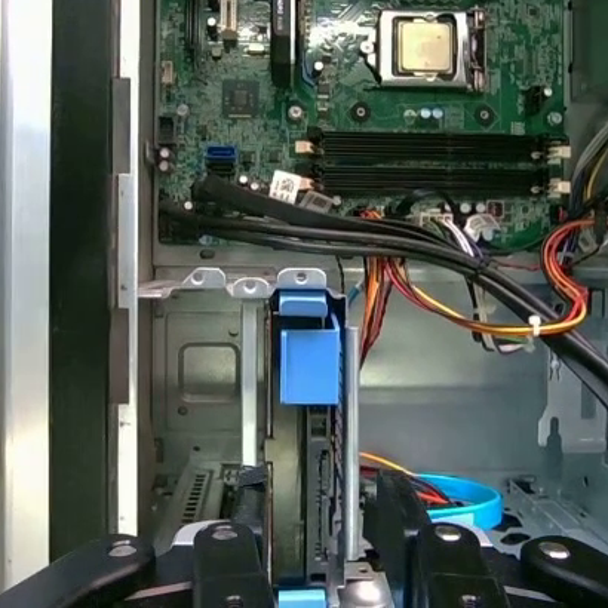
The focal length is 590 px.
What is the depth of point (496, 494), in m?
0.213
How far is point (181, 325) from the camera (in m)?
0.356
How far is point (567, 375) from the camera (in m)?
0.309
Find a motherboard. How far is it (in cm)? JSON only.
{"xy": [361, 48], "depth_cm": 34.6}
